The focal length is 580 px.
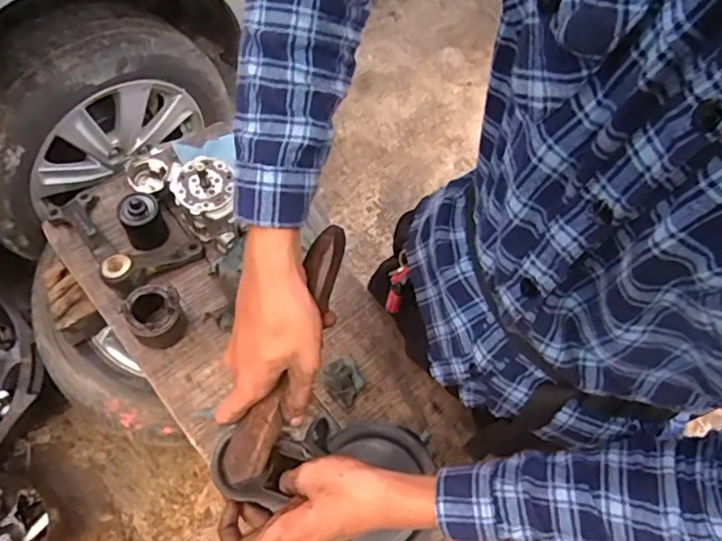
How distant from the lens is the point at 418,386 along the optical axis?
0.866m

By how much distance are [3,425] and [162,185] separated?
1.988ft

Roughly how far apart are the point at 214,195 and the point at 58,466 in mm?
760

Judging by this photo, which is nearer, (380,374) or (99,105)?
(380,374)

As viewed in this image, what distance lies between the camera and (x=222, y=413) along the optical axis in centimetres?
44.2

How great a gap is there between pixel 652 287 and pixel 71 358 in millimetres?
980

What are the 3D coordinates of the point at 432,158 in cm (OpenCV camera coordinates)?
(20.3, -31.7, 165.3)

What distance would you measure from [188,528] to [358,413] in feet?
2.024

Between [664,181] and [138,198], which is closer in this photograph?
[664,181]

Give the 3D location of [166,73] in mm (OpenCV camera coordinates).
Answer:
(-389, -394, 1169)

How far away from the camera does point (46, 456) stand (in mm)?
1234

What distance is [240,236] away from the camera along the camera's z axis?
3.002 ft

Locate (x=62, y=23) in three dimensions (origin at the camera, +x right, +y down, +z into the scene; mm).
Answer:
(-553, -457, 1083)

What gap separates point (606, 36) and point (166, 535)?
4.166ft

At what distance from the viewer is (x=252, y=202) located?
391 millimetres

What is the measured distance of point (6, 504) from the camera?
118.1 cm

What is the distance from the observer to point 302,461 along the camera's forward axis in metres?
0.461

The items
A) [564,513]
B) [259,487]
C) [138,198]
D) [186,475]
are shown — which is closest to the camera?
[564,513]

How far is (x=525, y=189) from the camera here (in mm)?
323

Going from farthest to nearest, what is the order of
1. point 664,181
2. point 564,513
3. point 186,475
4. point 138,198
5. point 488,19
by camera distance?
point 488,19
point 186,475
point 138,198
point 564,513
point 664,181

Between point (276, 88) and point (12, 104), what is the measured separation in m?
0.834

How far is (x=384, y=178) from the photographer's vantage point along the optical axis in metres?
1.644
